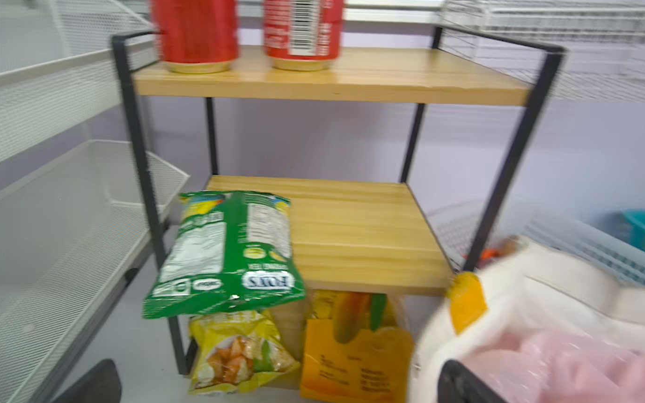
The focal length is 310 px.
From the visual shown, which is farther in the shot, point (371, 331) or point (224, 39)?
point (371, 331)

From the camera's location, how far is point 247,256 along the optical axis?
272mm

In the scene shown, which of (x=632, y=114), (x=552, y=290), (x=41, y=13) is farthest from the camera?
(x=632, y=114)

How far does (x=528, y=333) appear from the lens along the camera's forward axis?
0.277 metres

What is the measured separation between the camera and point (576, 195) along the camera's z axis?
2.110 feet

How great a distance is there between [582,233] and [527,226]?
7.6 cm

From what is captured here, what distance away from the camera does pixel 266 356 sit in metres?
0.377

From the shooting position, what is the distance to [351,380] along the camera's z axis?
35.0 centimetres

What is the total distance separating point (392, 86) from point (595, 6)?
43.7 cm

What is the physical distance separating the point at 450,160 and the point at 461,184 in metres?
0.053

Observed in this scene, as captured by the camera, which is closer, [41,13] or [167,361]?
[41,13]

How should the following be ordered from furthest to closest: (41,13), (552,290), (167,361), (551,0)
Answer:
(551,0) > (167,361) > (41,13) > (552,290)

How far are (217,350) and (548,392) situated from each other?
0.984 feet

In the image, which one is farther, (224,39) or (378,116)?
(378,116)

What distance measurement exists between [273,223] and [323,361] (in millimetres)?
156

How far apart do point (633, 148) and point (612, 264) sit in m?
0.200

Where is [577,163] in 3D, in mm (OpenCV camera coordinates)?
(438, -62, 613)

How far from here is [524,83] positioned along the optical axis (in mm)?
241

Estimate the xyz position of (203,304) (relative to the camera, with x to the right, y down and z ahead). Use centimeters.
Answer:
(-10.0, 8.0, 25.3)

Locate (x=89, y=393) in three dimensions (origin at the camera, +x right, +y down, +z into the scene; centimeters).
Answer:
(-6.0, 4.6, 7.4)

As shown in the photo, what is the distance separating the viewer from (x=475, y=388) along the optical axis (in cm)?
8.4

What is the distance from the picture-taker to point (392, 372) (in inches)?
14.06

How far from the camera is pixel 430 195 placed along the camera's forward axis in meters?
0.644
